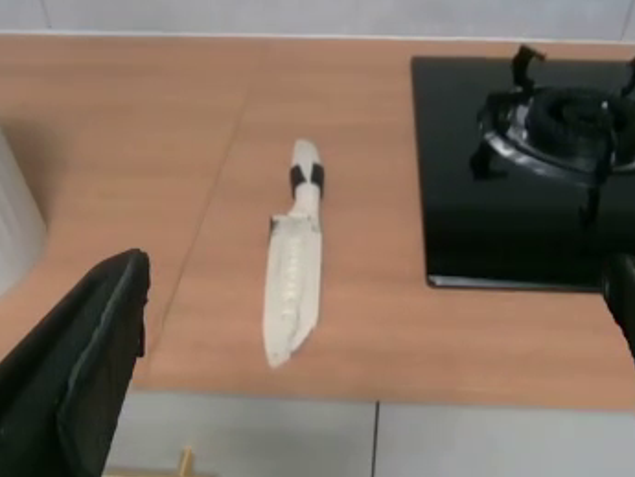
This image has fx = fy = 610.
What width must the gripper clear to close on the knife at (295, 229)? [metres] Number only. 0.039
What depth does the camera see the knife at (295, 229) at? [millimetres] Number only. 481
